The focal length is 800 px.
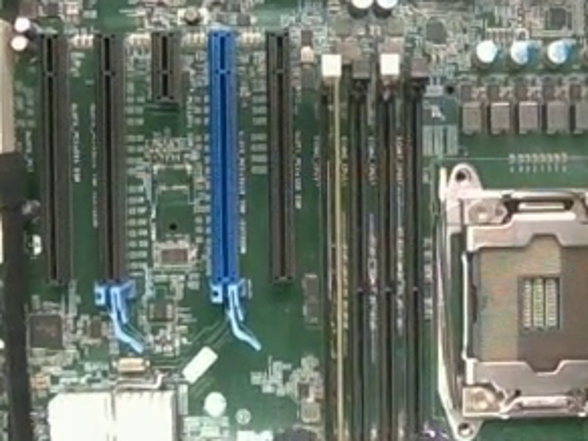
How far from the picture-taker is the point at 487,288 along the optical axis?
11.61 inches

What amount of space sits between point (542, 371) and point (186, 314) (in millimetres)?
134

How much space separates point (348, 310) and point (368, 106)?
2.97 inches

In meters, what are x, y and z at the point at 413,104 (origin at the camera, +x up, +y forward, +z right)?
(0.043, 0.290, 0.044)

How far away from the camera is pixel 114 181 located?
28.6cm

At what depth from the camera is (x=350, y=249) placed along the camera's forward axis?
29.4 cm

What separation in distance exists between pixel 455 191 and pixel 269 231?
2.77 inches

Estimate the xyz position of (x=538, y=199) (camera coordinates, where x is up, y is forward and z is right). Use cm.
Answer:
(0.8, 29.2, 9.1)

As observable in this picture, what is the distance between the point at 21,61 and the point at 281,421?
16.4 cm

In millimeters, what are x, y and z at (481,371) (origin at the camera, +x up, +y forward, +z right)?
(-55, 294, 70)

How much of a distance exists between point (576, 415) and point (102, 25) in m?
0.228

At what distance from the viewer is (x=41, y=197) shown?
289 mm

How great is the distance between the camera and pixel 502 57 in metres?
0.292

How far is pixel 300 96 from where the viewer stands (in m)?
0.292

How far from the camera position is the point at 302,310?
0.298 meters

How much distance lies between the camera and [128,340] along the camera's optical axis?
0.281 metres

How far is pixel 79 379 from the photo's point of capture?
29.9cm

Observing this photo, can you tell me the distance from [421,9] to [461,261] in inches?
3.73
